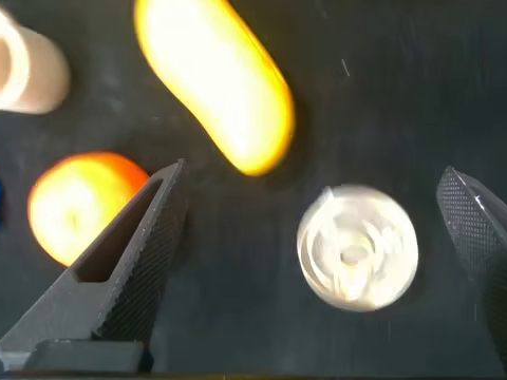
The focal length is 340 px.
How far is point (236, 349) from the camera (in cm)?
25.0
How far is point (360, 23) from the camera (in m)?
0.208
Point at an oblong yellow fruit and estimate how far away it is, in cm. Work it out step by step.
Position in the image: (211, 62)
Edges: (182, 102), (257, 42)
Span in pixels = √((257 - 182)² + (102 - 42)²) = 96 px
Actual span ≈ 5.3 cm
Distance = focal length × actual span / span in pixels = 340 × 5.3 / 96 = 18.8 cm
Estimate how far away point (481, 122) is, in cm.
20.3
